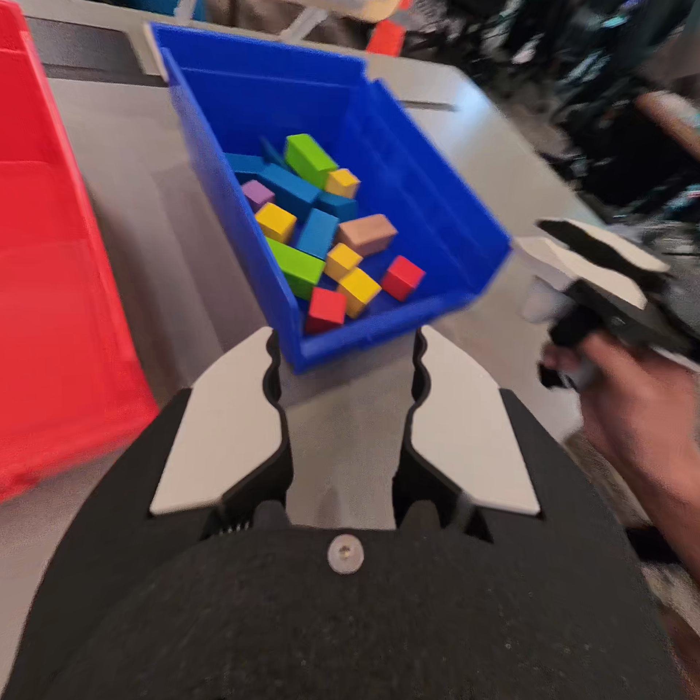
Seen from the camera, pixel (x=172, y=113) lies at a depth of 34.4 cm.
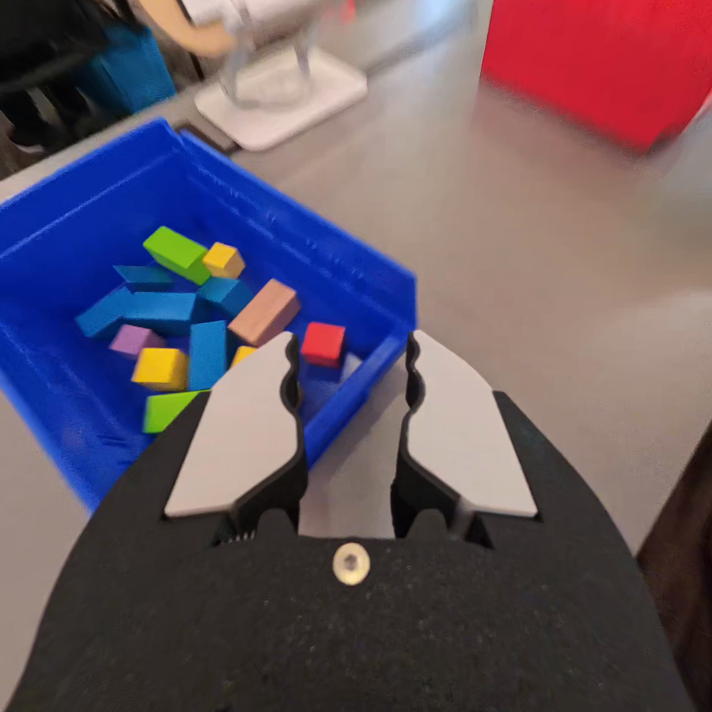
Seen from the camera, pixel (x=12, y=169) lies at a depth of 145.4 cm.
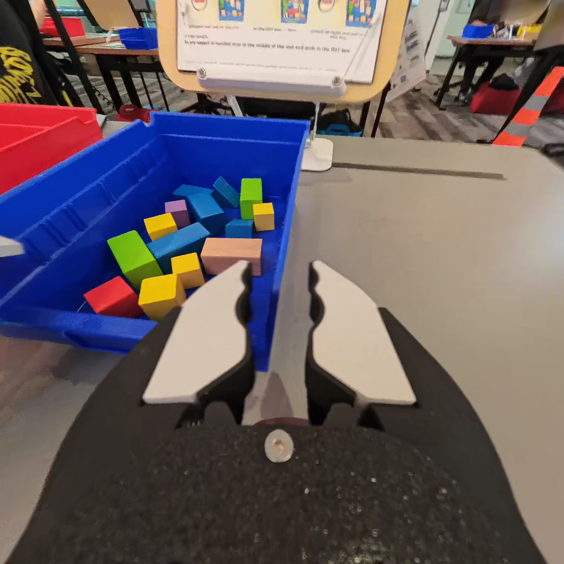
Seen from the camera, pixel (x=348, y=86) lies at a depth of 33.6 cm.
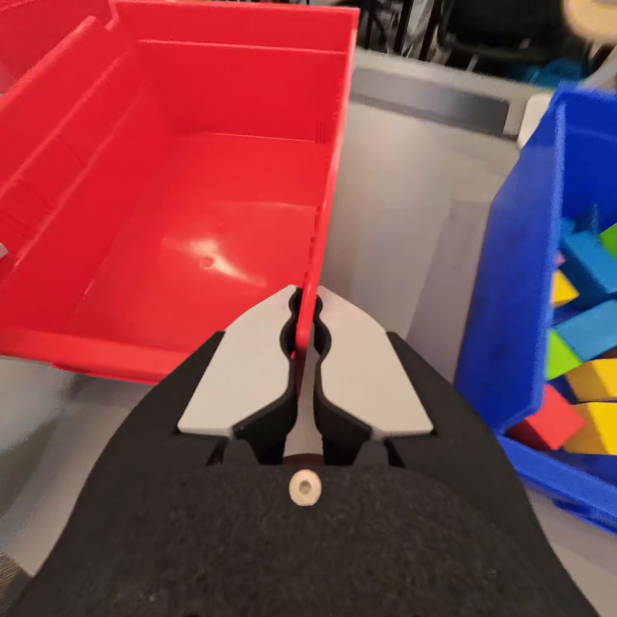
Seen from the camera, pixel (x=310, y=460) lies at a depth of 17.6 cm.
